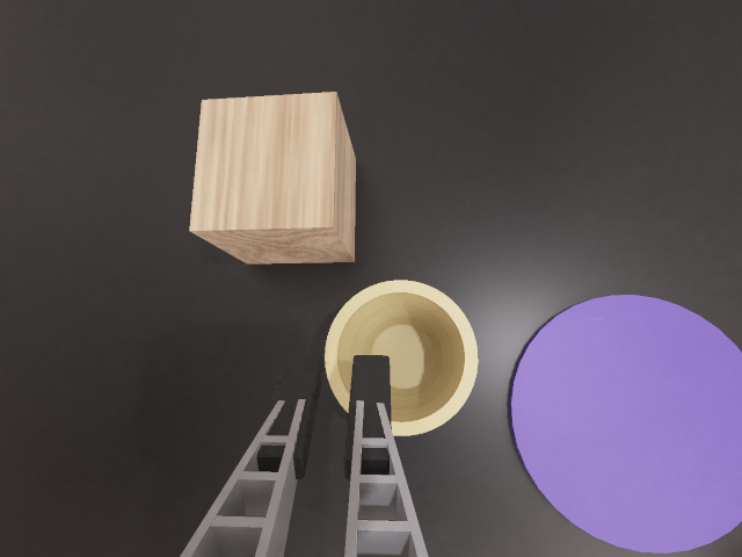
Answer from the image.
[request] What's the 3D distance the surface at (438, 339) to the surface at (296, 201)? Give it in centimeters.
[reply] 7.8 centimetres
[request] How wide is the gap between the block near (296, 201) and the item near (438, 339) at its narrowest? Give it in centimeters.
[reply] 2.3 centimetres
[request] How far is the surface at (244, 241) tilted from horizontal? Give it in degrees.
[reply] 90 deg
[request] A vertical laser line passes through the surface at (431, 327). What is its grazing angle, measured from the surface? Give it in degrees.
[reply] 17 deg
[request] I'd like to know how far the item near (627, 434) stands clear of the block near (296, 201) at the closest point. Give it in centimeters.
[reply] 8.2 centimetres
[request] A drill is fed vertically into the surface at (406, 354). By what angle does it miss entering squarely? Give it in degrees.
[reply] 0 deg
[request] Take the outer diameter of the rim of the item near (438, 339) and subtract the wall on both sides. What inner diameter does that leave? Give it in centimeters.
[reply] 4.2 centimetres
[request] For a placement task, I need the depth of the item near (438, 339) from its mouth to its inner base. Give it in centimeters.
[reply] 4.0 centimetres
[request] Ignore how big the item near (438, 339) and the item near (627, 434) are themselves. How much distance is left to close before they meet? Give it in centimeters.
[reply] 2.7 centimetres
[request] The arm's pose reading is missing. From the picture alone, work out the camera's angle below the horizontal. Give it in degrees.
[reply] 77 deg
